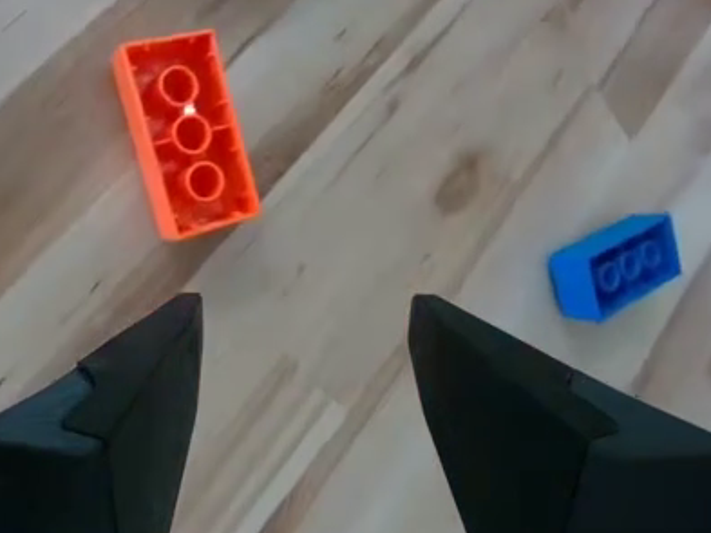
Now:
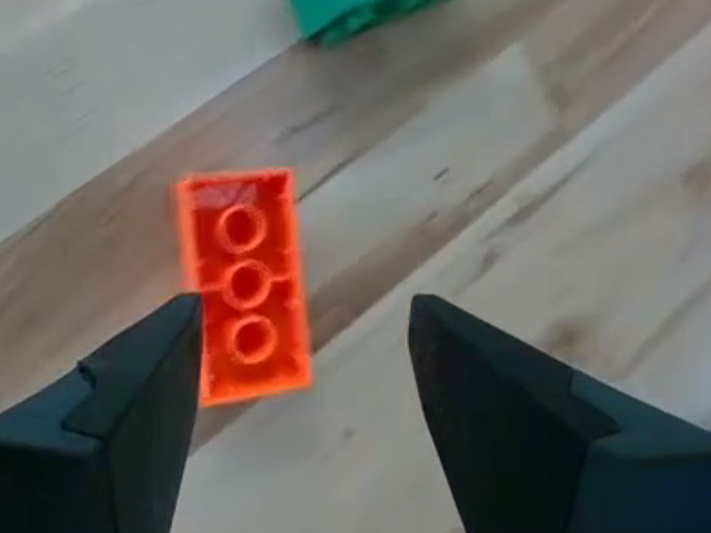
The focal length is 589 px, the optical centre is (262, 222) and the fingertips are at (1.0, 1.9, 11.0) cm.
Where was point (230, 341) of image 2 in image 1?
[185, 184]
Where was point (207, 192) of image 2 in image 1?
[143, 56]
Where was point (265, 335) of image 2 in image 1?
[214, 177]
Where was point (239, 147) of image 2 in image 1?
[165, 25]
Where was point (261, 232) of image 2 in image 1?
[196, 88]
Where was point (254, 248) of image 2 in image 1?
[192, 102]
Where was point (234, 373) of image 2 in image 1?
[193, 211]
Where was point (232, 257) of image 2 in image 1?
[175, 111]
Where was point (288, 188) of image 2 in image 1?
[213, 48]
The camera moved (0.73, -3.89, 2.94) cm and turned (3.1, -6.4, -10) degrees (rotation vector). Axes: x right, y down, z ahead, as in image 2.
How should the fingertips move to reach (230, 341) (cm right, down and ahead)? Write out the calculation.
Same point in image 1: (185, 184)
Lens distortion: small
Without the rotation = (185, 184) rotated by (-3.1, 6.4, 10) degrees = (256, 209)
Disparity in y = 209 - 341 = -132 px
Pixels from centre = 209 - 222 = -13 px
Depth = (focal length * move down - pixels from centre * move ahead) / disparity = (589 * (-3.89) - (-13) * 2.94) / (-132) = (-2291.21 - (-38.22)) / (-132) = -2252.99 / (-132) = 17.1 cm
Right of the camera = (x - centre x) * depth / focal length = (230 - 262) * 17.1 / 589 = -0.9 cm
Down from the camera = (y - centre y) * depth / focal length = (341 - 222) * 17.1 / 589 = 3.5 cm
From the fingertips = (right, down, depth) - fingertips = (-0.9, 3.5, 17.1) - (1.0, 1.9, 11.0) = (-1.9, 1.6, 6.1) cm
Is that point where the fingertips would close? no
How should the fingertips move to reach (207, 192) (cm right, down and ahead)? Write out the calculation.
Same point in image 1: (143, 56)
Lens distortion: small
Without the rotation = (143, 56) rotated by (-3.1, 6.4, 10) degrees = (238, 80)
Disparity in y = 80 - 192 = -112 px
Pixels from centre = 80 - 222 = -142 px
Depth = (focal length * move down - pixels from centre * move ahead) / disparity = (589 * (-3.89) - (-142) * 2.94) / (-112) = (-2291.21 - (-417.48)) / (-112) = -1873.73 / (-112) = 16.7 cm
Right of the camera = (x - centre x) * depth / focal length = (207 - 262) * 16.7 / 589 = -1.6 cm
Down from the camera = (y - centre y) * depth / focal length = (192 - 222) * 16.7 / 589 = -0.9 cm
From the fingertips = (right, down, depth) - fingertips = (-1.6, -0.9, 16.7) - (1.0, 1.9, 11.0) = (-2.6, -2.8, 5.7) cm
Is that point where the fingertips would close? no
